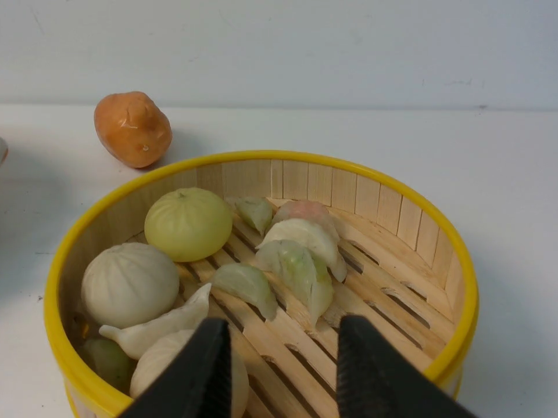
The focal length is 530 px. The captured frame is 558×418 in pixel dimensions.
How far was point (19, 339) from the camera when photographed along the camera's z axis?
314 mm

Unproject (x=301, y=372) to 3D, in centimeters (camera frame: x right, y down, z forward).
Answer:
(1.1, 8.3, 26.7)

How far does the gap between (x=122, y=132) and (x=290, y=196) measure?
16.2 cm

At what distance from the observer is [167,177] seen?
1.147ft

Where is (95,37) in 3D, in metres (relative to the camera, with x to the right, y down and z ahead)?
(-0.194, -0.182, 0.560)

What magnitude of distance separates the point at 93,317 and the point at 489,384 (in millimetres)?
215

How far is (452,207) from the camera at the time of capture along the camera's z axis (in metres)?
0.426

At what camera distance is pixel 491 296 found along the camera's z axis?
1.127 ft

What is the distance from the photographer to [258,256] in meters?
0.323

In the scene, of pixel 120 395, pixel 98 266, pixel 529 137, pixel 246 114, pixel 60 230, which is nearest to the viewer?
pixel 120 395

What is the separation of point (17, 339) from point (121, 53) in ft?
1.164

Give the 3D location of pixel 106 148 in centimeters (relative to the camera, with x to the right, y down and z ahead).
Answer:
(-15.2, -5.4, 46.4)

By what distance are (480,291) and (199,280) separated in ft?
0.597

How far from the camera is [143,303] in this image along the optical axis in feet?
0.875

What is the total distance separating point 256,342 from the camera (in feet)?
0.924

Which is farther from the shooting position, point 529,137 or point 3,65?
point 3,65

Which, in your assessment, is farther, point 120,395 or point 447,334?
point 447,334

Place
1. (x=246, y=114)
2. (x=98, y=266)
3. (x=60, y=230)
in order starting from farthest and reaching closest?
(x=246, y=114)
(x=60, y=230)
(x=98, y=266)

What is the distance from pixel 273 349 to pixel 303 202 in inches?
4.42

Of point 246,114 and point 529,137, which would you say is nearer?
point 529,137

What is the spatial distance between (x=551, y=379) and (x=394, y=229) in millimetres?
122

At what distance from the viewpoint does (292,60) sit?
563 millimetres

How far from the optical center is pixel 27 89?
601 mm
